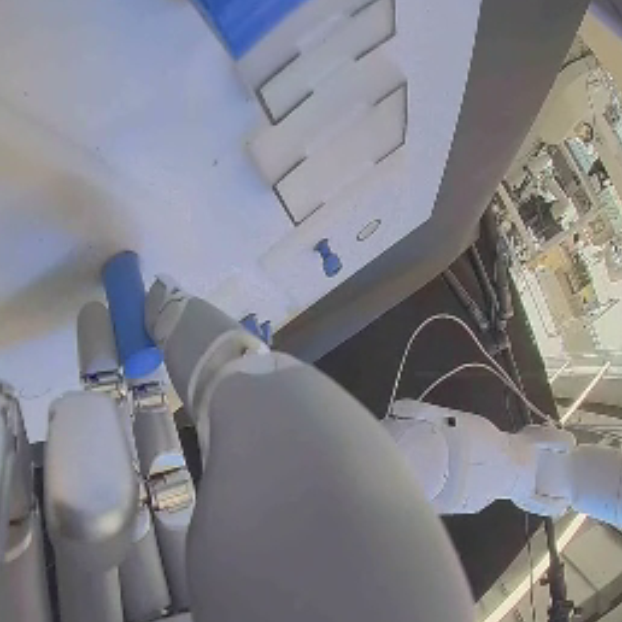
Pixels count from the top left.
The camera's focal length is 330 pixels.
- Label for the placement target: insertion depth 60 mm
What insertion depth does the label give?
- 60 mm
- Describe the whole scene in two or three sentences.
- A grey robotic hand reaches over a pale board and has its fingers around a blue cylindrical piece. Smaller blue pieces and raised pale blocks with dark edges are on the board. To the right are a white mechanical part with thin cables and a cluttered background.
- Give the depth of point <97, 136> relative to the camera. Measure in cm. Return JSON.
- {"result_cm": 8.9}
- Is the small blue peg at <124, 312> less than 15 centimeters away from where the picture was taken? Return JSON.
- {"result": true}
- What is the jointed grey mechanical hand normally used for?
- Gripping and handling objects
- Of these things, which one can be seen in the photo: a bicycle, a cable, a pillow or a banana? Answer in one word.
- Cable
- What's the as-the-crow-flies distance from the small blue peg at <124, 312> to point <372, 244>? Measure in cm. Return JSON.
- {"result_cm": 25.2}
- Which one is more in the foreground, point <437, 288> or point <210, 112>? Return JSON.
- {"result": "point <210, 112>"}
